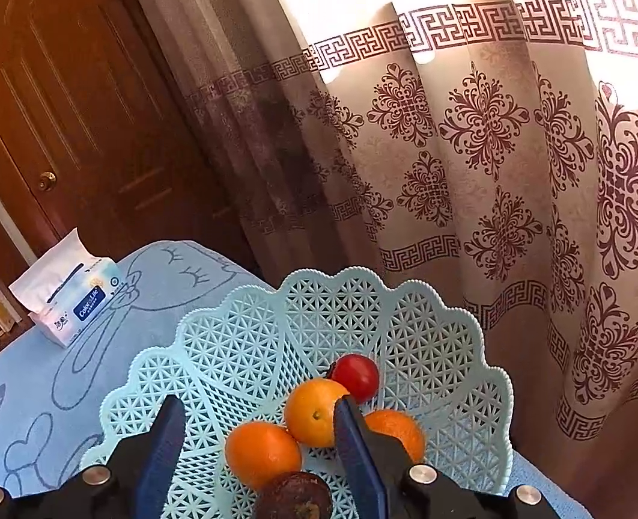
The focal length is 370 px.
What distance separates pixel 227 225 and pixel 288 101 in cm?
64.3

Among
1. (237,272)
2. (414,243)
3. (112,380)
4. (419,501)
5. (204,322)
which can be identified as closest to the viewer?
(419,501)

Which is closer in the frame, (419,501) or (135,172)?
(419,501)

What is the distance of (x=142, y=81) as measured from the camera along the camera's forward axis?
109.9 cm

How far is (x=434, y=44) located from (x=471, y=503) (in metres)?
0.410

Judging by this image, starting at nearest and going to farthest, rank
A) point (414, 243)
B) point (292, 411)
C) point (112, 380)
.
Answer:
point (292, 411)
point (112, 380)
point (414, 243)

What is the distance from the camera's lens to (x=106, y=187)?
1168mm

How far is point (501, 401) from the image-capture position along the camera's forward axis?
0.133 m

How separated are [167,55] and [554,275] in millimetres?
1079

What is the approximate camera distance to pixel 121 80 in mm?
1064

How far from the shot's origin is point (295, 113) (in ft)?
2.857

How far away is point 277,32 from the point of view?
29.51 inches

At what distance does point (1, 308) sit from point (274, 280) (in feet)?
3.223

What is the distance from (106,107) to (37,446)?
121.0 cm

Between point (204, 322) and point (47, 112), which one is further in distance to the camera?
point (47, 112)

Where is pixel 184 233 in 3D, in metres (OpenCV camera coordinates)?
(-0.506, -0.107, 1.336)

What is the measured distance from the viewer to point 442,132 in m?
0.407

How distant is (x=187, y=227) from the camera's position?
1.334 meters

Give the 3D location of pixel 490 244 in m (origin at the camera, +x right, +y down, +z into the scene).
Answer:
(0.230, -0.026, 0.457)

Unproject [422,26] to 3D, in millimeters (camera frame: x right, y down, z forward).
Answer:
(121, -254, 334)

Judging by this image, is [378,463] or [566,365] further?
[566,365]

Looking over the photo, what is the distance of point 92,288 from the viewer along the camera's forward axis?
1.323 ft

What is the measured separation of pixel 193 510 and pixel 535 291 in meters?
0.565
